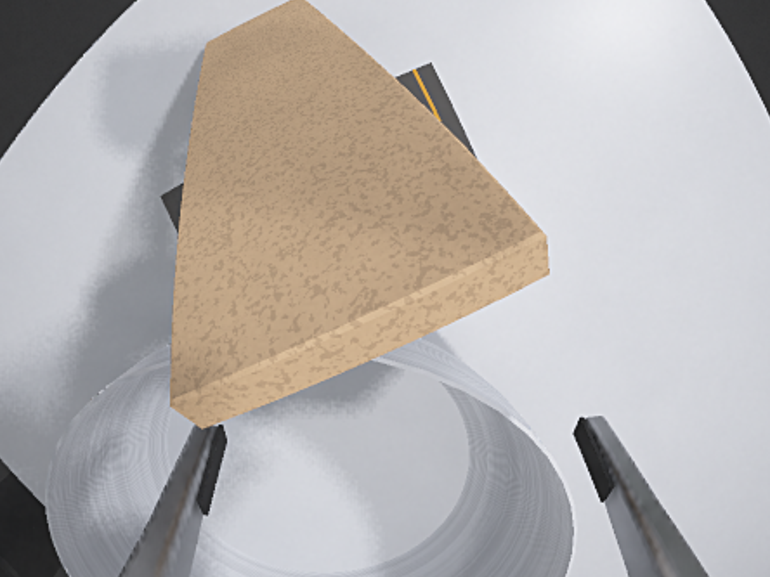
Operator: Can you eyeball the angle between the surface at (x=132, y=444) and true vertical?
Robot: About 24 deg.
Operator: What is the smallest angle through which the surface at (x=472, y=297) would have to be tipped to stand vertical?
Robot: About 57 deg.
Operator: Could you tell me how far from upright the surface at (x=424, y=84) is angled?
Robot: About 90 deg.
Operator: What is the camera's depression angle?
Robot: About 76 deg.
